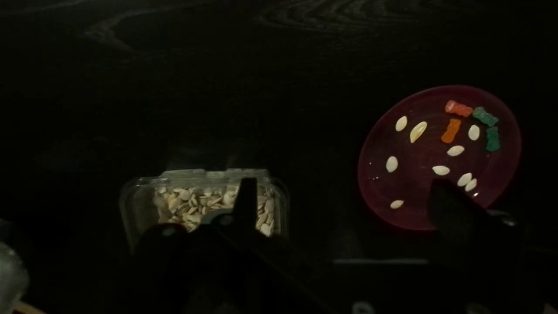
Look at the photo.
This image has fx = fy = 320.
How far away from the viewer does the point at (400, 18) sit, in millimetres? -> 329 mm.
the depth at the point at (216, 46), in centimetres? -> 34.2 cm.
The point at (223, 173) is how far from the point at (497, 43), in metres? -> 0.336 m.
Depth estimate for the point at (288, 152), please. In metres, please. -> 0.391 m.
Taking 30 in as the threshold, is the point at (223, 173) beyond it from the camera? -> No.
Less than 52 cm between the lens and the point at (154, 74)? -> Yes.
